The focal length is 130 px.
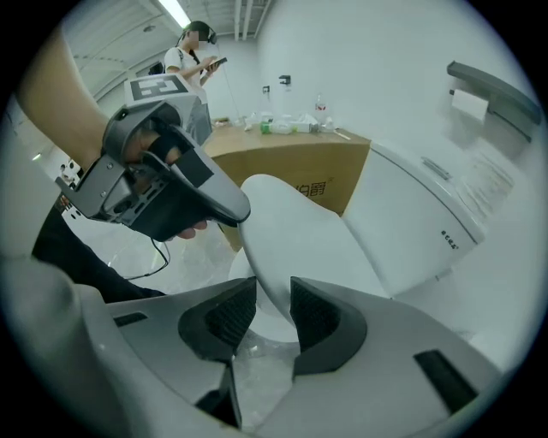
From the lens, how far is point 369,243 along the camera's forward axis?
0.350 metres

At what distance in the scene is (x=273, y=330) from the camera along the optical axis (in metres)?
0.256

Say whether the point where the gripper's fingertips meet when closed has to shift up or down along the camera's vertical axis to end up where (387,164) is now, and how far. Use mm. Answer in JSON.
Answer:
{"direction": "up", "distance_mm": 183}

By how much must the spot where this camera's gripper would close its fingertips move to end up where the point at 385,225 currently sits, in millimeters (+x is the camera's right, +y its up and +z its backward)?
(314, 27, -181)

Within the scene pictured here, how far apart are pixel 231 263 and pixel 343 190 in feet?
2.680

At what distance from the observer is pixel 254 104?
102.99 inches

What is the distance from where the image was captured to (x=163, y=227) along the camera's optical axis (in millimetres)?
102

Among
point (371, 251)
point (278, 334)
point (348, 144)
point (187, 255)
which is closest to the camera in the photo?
point (278, 334)

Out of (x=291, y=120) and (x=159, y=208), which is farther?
(x=291, y=120)

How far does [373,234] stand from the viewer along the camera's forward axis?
1.091 ft

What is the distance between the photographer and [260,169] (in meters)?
0.478

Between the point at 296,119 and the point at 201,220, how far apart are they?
81.1 cm

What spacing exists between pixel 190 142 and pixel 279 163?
0.428 meters

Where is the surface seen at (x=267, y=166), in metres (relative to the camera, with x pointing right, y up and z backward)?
(-0.023, 0.190, -0.476)

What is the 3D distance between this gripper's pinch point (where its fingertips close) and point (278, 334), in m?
0.276

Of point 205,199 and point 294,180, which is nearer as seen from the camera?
point 205,199

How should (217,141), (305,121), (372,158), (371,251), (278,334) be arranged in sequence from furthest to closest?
(305,121), (217,141), (371,251), (372,158), (278,334)

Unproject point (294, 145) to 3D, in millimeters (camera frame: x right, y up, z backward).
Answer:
(79, 259, -439)

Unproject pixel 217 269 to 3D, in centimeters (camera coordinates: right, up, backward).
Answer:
(-36.3, -35.3, -76.8)

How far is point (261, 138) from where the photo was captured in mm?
525

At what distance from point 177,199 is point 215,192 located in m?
0.037

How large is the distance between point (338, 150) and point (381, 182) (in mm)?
275

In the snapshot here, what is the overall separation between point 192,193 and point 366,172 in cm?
43.6

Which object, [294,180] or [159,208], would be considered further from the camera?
[294,180]

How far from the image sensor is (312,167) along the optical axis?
1.710ft

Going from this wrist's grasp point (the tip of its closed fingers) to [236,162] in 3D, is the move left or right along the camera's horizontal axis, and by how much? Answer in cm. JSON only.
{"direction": "left", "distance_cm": 12.4}

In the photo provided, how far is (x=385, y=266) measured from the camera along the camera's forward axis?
0.945ft
